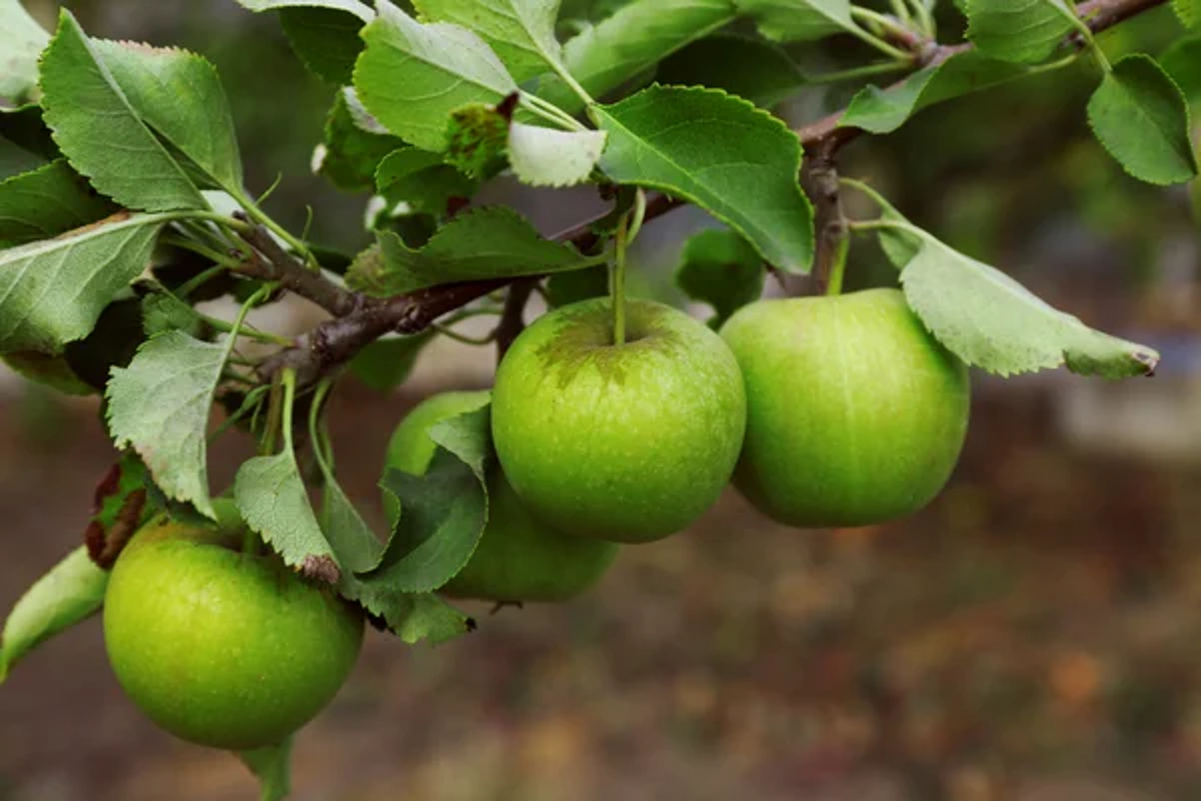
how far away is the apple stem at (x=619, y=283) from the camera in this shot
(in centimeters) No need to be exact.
49 centimeters, roughly.
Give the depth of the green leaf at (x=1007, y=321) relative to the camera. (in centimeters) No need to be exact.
It's roughly 50 centimeters from the lens.
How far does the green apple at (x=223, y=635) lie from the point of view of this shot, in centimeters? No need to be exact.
The green apple at (x=223, y=635) sits about 50 centimeters away.
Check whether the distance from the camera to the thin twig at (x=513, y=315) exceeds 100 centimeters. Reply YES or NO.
NO
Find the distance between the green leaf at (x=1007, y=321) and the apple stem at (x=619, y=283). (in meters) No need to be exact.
Roughly 0.11 meters.
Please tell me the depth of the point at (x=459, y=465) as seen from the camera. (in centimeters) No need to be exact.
51 centimeters, roughly.
